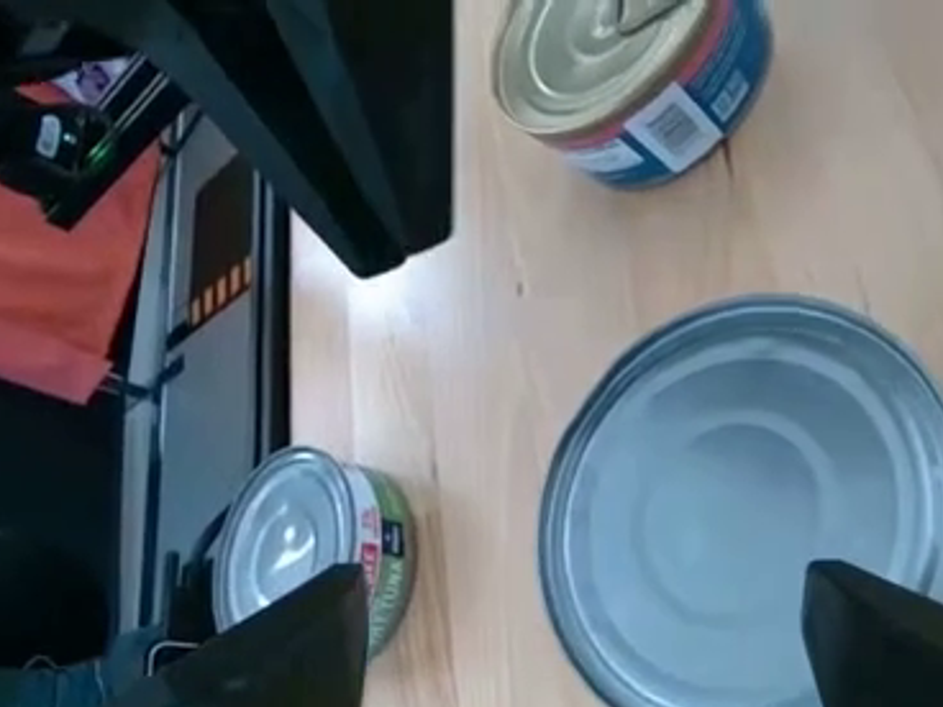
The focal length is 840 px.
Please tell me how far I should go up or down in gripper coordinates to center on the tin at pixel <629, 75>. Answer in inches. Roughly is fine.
Up 3 inches
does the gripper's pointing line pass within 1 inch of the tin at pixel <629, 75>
No
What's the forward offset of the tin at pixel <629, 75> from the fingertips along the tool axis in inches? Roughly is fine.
About 7 inches
